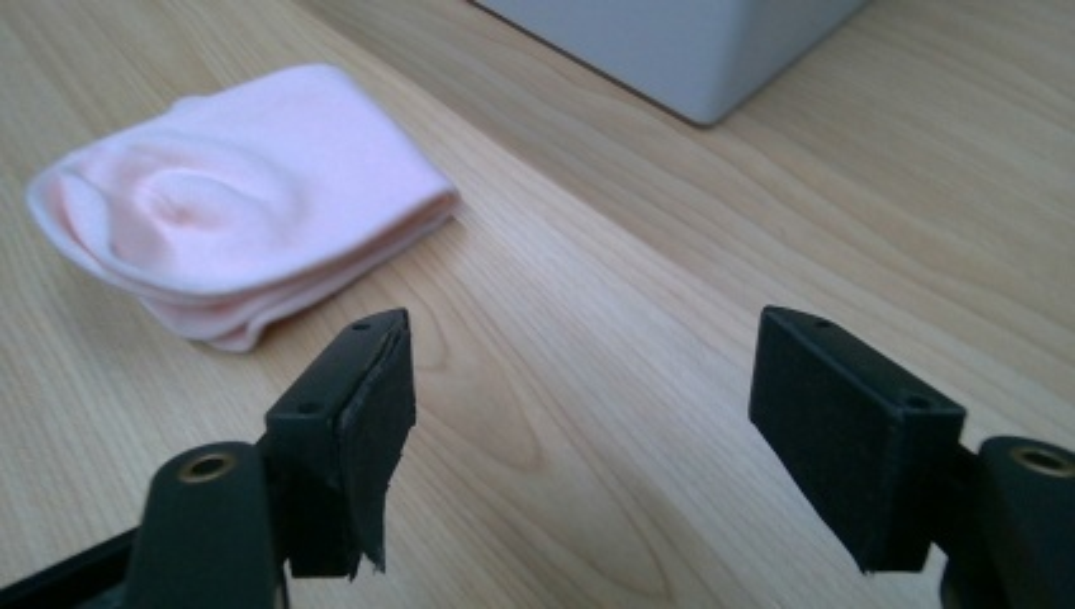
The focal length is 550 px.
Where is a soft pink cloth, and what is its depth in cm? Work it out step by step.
Position in the image: (229, 209)
Edges: (111, 282), (376, 110)
Size in pixels = √((376 − 111)² + (282 − 110)²) = 316 px
Physical size ≈ 9.2 cm
Distance = focal length × physical size / size in pixels = 550 × 9.2 / 316 = 16.0 cm
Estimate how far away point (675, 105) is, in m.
0.190
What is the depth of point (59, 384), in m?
0.149
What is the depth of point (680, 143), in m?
0.191
